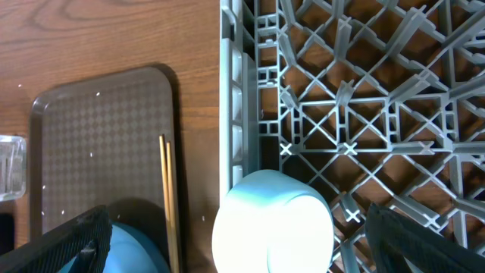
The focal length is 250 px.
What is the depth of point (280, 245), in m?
0.191
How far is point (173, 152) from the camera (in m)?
0.346
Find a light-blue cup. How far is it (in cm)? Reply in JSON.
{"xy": [273, 231], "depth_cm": 18.7}
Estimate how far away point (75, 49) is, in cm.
43.2
